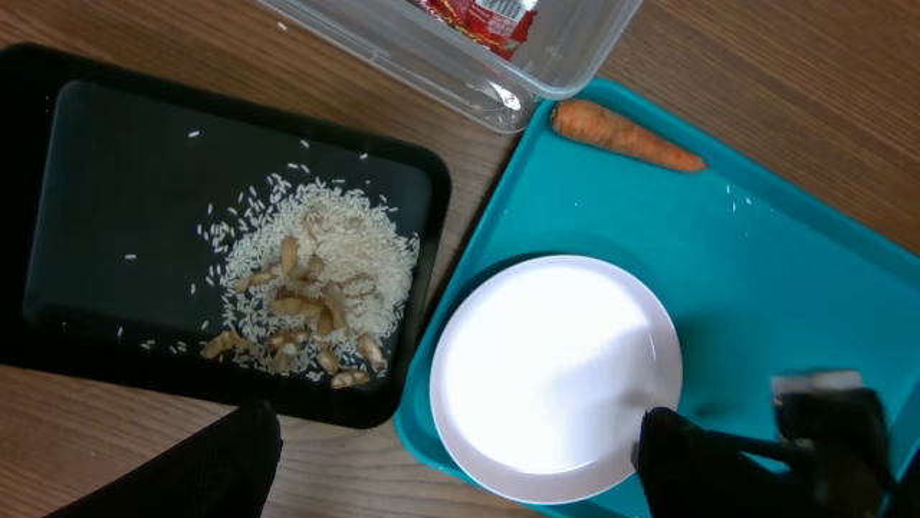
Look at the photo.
Query: Looking through the gripper camera, what's the vertical distance between the gripper's aim line and the carrot at pixel (585,123), in cm? Number only. Use signs: + is down.
Result: -1.8
Query: Would the hand remain short of the black tray at pixel (101,157) following a 40 centimetres forward move along its axis? Answer yes or no.
Result: no
Query: Looking at this frame, how far are the fingertips from the teal tray at pixel (787,288), in cm? Number only.
Result: 37.7
Query: Which way should the end effector shift to line up with the carrot at pixel (585,123), left or right?
Result: right
Query: My fingers vs the black tray at pixel (101,157): how far apart, left to right, in cm? Number only. Positive means left.
Result: 23.5
Query: Lateral offset direction of the pale plate at pixel (557,354) relative to the TCP: left or right?
Result: right
Query: Estimate how much forward motion is left before the fingertips come level with the pale plate at pixel (557,354). (Unit: cm) Number only.
Result: 21.2
Query: how far is the carrot at pixel (585,123) in front of gripper along the direction its pointing
(Unit: cm) Number only.
Result: 24.6
